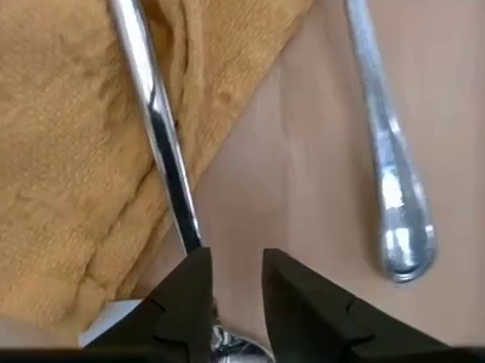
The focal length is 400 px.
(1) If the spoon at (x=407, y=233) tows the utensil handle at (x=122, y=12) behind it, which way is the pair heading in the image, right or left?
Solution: right
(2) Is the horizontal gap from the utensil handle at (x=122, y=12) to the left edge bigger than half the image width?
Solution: no
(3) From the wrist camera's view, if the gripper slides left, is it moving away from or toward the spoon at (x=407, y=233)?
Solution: away from
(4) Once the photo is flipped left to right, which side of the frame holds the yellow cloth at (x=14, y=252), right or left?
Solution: right
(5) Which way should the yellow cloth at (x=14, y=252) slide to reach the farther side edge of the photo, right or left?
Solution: right
